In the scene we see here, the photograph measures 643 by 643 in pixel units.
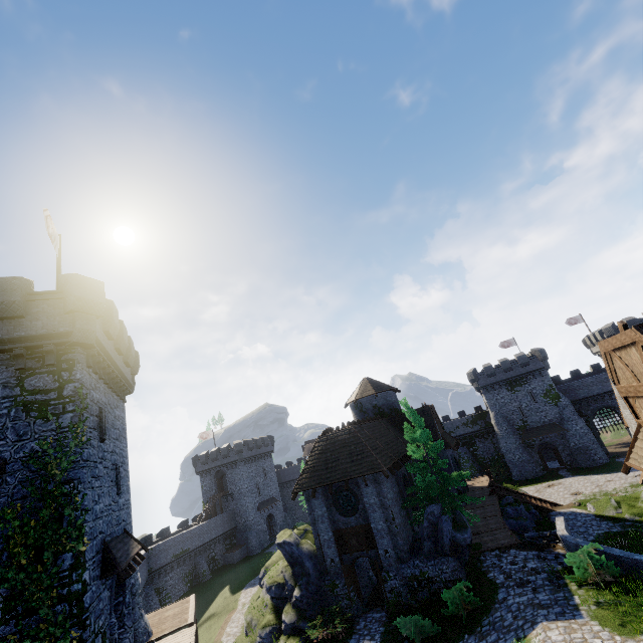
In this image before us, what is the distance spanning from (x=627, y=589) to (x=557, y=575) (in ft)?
8.95

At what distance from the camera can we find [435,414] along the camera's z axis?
34812mm

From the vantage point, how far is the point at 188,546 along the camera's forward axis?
148 feet

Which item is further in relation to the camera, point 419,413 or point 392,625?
point 419,413

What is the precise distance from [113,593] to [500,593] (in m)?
17.8

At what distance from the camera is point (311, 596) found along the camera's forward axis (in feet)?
66.7

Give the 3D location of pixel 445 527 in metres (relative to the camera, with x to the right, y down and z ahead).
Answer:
(7.23, 12.03, 18.73)

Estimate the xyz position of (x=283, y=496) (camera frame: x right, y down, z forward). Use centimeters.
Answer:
(-779, 3623, 6644)

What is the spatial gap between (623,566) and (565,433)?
4036cm

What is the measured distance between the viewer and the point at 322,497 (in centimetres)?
2223

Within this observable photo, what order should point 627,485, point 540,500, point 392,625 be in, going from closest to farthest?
point 392,625
point 540,500
point 627,485

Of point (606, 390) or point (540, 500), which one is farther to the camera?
point (606, 390)

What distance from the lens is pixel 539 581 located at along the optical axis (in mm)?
15125

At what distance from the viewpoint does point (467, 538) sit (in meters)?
18.6

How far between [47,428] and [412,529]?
22.2 m

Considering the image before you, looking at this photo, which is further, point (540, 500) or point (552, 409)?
point (552, 409)

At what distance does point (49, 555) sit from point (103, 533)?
10.1 feet

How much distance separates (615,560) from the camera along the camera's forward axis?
1421 cm

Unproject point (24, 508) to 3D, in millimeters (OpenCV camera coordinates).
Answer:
(-10721, 6766, 11609)

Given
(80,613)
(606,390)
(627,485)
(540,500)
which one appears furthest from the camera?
(606,390)

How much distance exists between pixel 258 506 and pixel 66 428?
166 ft

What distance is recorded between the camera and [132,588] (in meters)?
17.5

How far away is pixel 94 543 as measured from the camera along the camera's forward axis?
42.2ft
